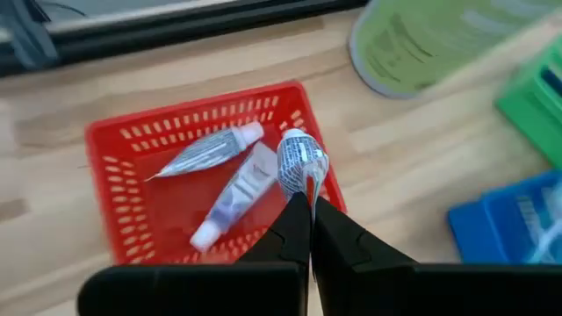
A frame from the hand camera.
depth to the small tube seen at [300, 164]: 11.0 centimeters
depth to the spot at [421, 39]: 22.2 centimeters
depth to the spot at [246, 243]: 23.9 centimeters
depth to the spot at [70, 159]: 22.4 centimeters
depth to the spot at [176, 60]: 26.0 centimeters
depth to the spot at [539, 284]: 3.5 centimeters
